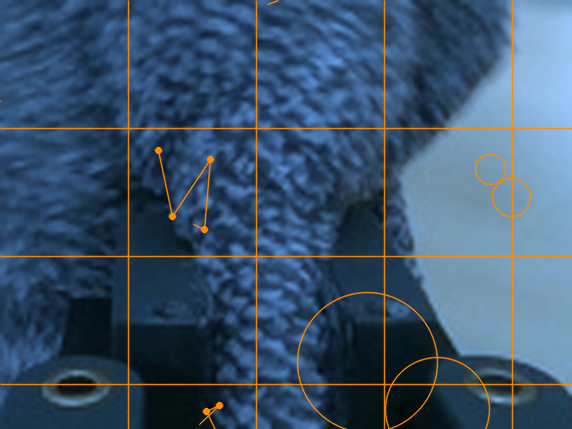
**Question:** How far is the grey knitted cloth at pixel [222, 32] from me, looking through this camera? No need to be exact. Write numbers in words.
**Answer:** eighty-five millimetres

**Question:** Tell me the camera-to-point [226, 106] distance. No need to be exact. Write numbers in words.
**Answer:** eighty-five millimetres

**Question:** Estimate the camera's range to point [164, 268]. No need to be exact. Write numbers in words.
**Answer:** eighty-two millimetres

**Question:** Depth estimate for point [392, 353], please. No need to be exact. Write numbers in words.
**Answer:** seventy-eight millimetres

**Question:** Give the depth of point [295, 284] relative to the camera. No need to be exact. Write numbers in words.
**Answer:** eighty-two millimetres

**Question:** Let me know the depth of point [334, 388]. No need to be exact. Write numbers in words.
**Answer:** eighty-one millimetres

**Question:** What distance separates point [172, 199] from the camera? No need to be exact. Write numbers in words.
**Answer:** eighty-nine millimetres

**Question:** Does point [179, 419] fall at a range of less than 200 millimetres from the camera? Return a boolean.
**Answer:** true

